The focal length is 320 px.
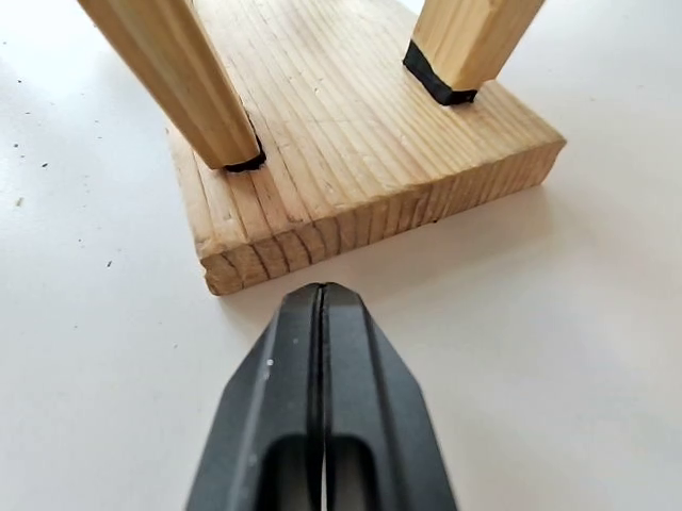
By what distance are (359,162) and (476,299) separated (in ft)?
0.218

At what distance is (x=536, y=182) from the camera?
0.145m

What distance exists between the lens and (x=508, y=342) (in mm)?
107

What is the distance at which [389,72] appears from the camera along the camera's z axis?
156 mm

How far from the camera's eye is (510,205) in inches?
5.48

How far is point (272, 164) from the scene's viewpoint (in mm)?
122

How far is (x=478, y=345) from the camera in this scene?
10.7cm

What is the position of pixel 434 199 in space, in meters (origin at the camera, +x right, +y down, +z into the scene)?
(0.040, -0.029, 0.125)

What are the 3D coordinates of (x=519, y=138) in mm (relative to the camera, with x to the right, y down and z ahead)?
(76, -54, 130)

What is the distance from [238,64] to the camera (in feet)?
0.526

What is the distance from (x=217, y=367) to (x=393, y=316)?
0.061 m

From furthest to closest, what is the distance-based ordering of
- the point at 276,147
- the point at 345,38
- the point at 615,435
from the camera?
1. the point at 345,38
2. the point at 276,147
3. the point at 615,435

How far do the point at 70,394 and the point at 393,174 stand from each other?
5.12 inches

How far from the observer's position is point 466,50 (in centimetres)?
12.3

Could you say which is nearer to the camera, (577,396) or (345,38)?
(577,396)

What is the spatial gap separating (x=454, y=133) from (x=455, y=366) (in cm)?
9.2

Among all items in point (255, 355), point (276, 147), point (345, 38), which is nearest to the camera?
point (255, 355)

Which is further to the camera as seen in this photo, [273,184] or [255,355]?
[273,184]

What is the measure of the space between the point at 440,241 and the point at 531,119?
6.7 cm

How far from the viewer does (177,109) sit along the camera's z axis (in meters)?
0.099

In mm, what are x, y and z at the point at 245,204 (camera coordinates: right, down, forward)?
(-29, -24, 112)

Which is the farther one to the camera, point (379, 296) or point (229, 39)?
point (229, 39)

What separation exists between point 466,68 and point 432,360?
0.114m
